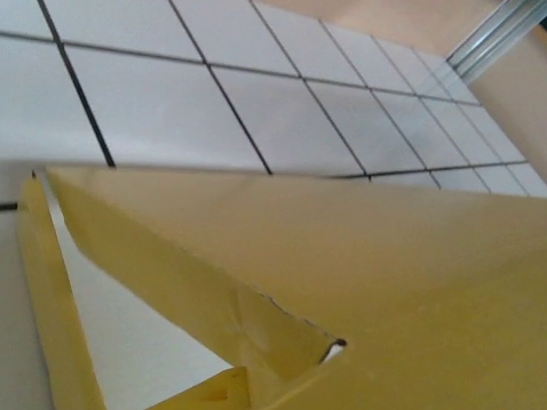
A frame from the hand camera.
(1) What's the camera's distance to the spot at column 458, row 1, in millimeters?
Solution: about 593 millimeters
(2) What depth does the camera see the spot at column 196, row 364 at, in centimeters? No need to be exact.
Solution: about 17 centimeters
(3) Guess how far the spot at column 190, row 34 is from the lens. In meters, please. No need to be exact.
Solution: about 0.32 meters
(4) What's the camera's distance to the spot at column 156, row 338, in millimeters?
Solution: about 169 millimeters
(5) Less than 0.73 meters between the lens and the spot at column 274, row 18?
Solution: yes
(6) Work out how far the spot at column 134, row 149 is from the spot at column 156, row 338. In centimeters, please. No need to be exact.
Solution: about 10 centimeters
